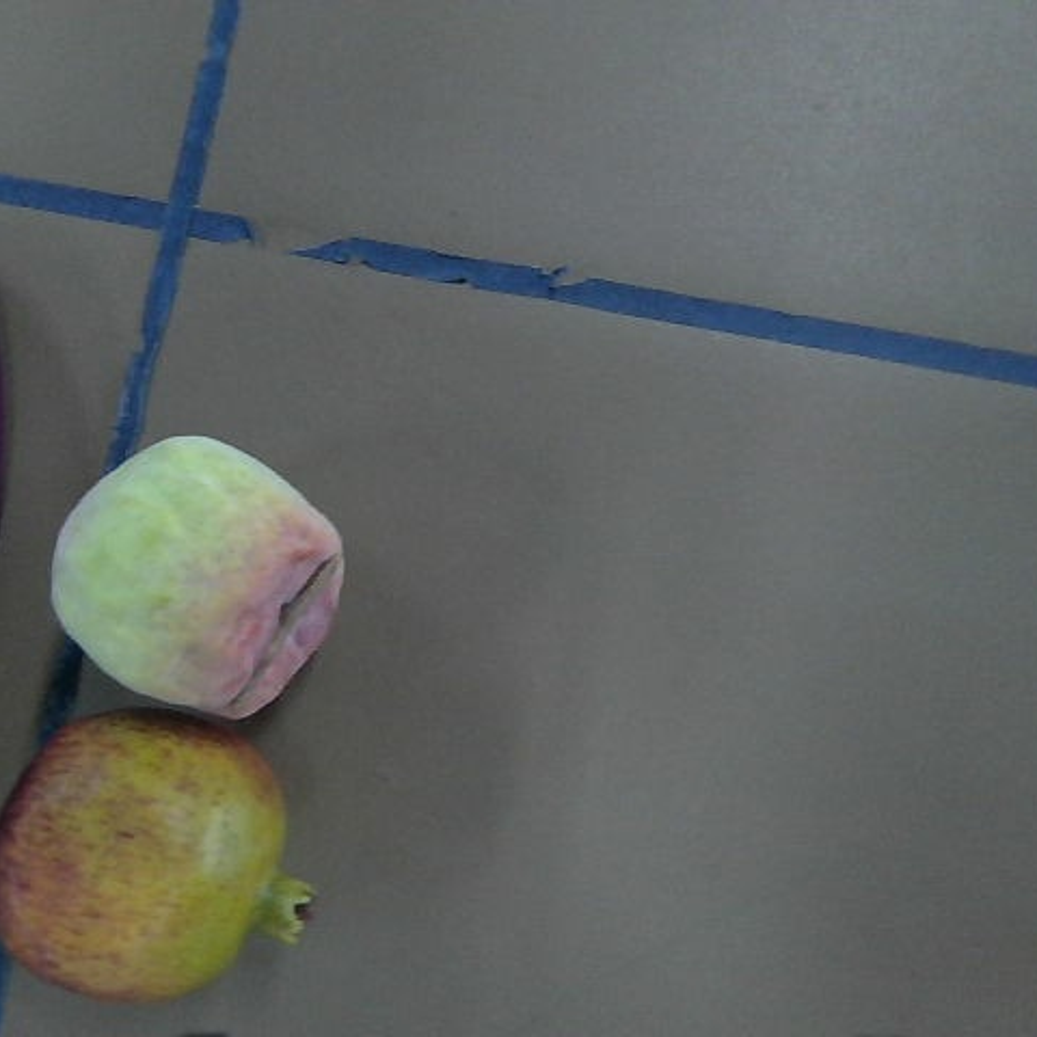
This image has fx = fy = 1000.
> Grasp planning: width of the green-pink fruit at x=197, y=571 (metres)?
about 0.078 m
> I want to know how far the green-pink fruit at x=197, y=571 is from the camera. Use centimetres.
about 25.1 cm
